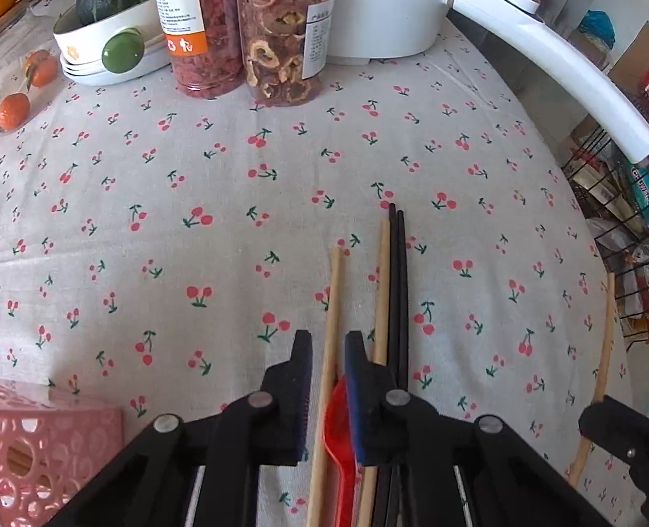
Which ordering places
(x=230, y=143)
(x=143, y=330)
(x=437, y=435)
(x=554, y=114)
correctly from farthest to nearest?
1. (x=554, y=114)
2. (x=230, y=143)
3. (x=143, y=330)
4. (x=437, y=435)

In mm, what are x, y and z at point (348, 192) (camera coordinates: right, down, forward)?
(14, -42, 176)

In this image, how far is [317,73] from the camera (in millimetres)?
177

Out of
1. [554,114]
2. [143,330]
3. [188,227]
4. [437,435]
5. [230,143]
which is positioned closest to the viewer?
[437,435]

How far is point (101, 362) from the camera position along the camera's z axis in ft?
0.41

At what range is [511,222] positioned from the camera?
183mm

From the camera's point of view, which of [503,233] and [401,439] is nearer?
[401,439]

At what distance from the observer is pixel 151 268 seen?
0.482 ft

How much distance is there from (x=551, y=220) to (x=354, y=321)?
0.590 feet

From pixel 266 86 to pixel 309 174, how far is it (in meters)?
0.07

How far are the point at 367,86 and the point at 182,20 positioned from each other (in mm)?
148

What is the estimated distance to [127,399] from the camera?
4.83 inches

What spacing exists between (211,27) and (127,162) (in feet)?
0.34

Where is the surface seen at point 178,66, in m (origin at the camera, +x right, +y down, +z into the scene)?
(-0.103, -0.139, 0.164)

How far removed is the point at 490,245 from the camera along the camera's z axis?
17.5cm

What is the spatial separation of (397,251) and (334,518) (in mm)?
146

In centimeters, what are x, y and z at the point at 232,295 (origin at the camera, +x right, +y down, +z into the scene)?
(-4.6, 1.6, 14.8)

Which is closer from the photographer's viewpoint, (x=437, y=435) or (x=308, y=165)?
(x=437, y=435)

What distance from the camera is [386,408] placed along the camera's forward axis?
0.07 meters

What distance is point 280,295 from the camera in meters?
0.15

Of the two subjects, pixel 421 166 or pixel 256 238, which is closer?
pixel 256 238

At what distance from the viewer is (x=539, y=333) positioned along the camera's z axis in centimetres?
15.7

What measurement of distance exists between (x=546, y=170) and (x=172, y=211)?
292 mm
